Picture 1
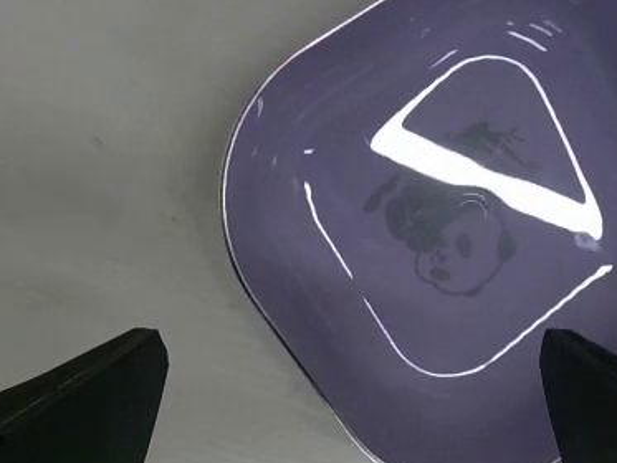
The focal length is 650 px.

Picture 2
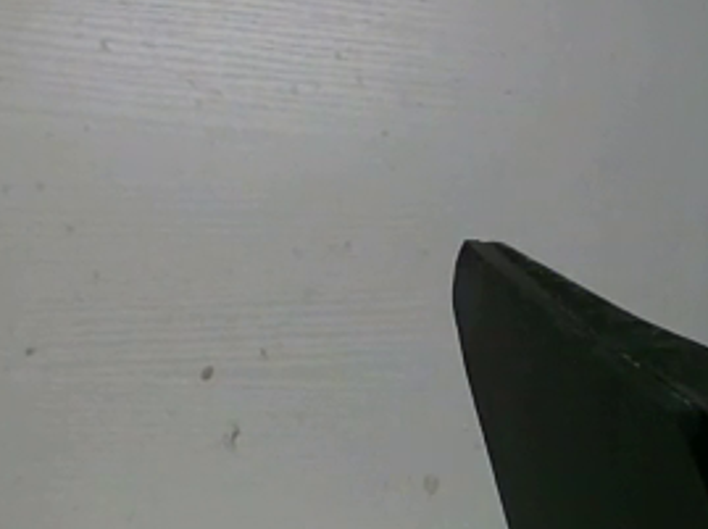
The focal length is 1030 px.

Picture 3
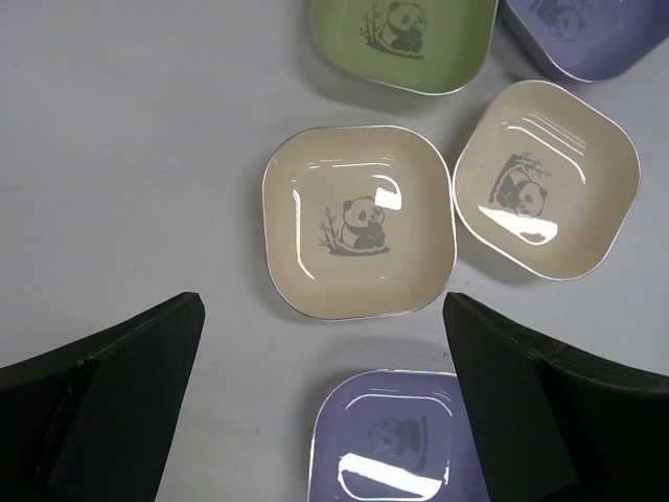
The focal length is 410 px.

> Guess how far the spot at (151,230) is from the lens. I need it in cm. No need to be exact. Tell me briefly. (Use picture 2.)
The range from the camera to the spot at (151,230) is 40 cm.
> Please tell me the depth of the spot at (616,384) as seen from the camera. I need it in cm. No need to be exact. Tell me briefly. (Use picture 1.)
From the lens, the spot at (616,384) is about 10 cm away.
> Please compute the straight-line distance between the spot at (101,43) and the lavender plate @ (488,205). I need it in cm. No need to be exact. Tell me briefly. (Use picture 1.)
distance from the spot at (101,43) to the lavender plate @ (488,205) is roughly 13 cm
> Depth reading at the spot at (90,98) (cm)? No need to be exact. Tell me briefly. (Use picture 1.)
The distance from the camera to the spot at (90,98) is 20 cm.
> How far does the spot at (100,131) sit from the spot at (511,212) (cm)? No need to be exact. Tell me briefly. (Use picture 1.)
As the crow flies, the spot at (511,212) to the spot at (100,131) is 13 cm.
